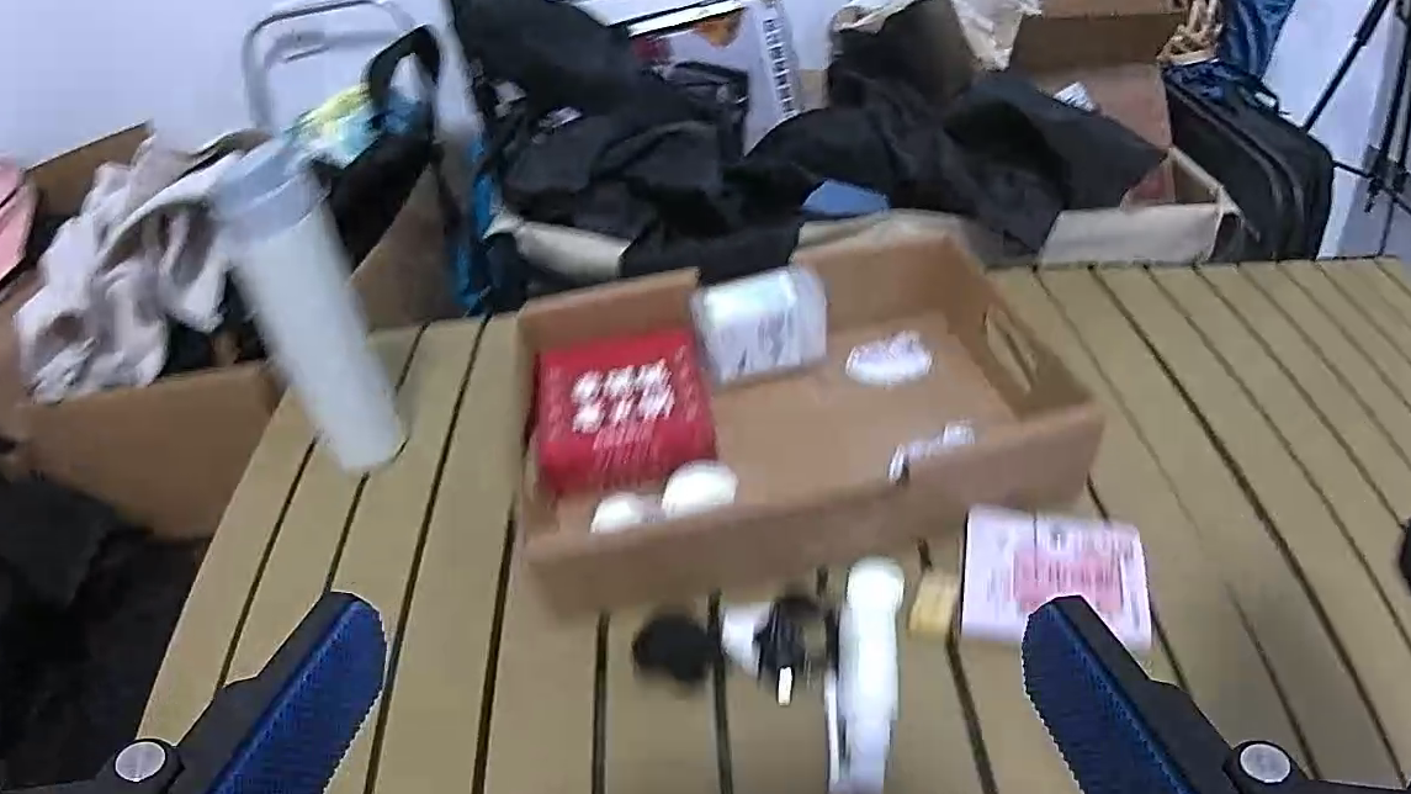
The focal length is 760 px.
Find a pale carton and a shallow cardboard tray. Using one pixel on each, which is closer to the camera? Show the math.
Pale carton: at (763, 322), depth ≈ 48.6 cm
Shallow cardboard tray: at (1057, 433), depth ≈ 36.6 cm
Compare the depths: 36.6 < 48.6
Answer: shallow cardboard tray
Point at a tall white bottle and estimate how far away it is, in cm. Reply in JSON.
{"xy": [313, 310], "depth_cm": 41.7}
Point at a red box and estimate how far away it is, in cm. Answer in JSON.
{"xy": [624, 407], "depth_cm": 46.5}
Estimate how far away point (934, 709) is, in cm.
32.6
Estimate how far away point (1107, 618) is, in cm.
33.0
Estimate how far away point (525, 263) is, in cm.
72.2
